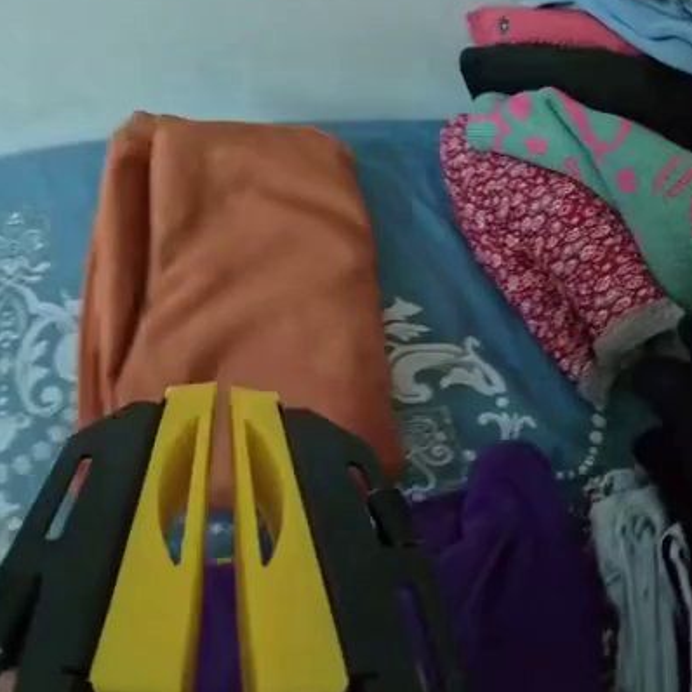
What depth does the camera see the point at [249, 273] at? It's roughly 45.5 cm from the lens.
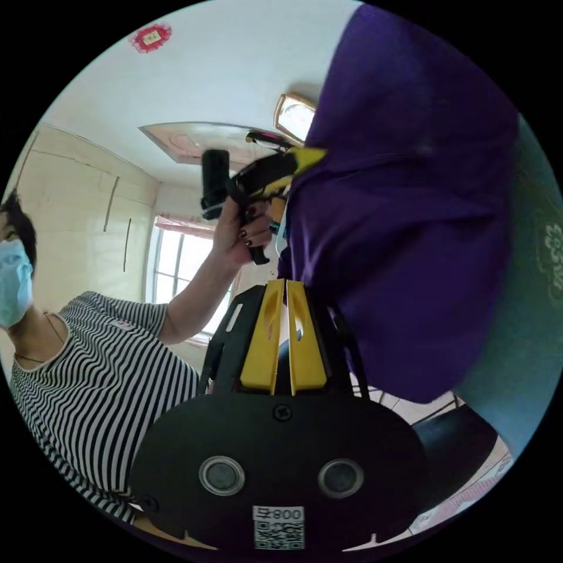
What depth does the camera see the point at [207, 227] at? It's roughly 295.1 cm from the lens.
